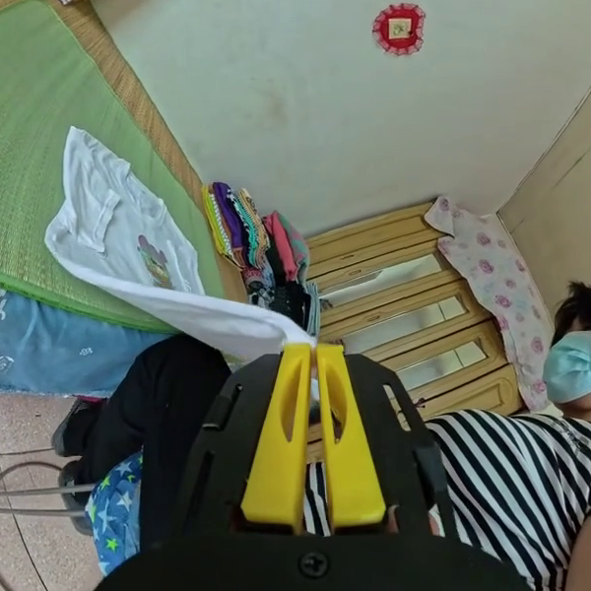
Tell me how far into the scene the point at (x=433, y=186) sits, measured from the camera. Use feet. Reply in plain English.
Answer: 6.8 ft.
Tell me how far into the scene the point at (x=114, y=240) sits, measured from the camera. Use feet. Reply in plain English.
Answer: 1.7 ft.
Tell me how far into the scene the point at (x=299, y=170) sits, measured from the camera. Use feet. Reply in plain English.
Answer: 5.4 ft.
